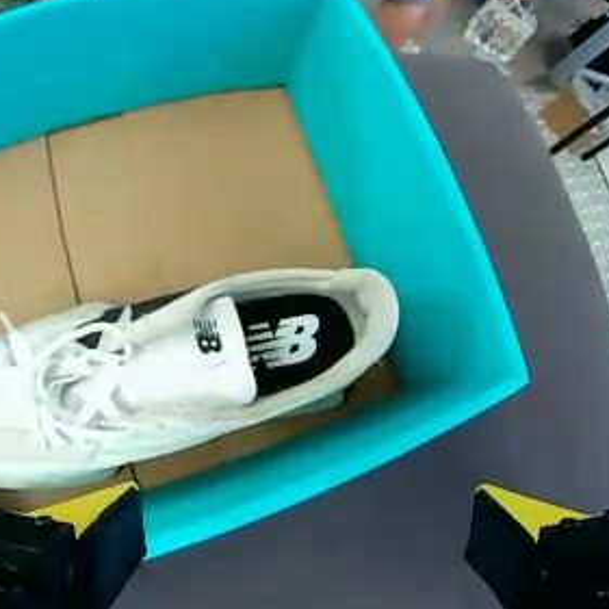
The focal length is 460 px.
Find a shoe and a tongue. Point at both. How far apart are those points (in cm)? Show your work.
Shoe: at (96, 389), depth ≈ 20.7 cm
Tongue: at (193, 367), depth ≈ 21.0 cm
Difference across the image ≈ 5.2 cm
Depth difference = 21.0 − 20.7 = 0.3 cm
Distance = √(difference across the image² + depth difference²) = √(5.2² + 0.3²) = 5.2 cm
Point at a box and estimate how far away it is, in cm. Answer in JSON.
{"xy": [53, 66], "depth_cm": 23.4}
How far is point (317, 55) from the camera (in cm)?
30.3
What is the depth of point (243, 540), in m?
0.30
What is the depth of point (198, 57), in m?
0.29
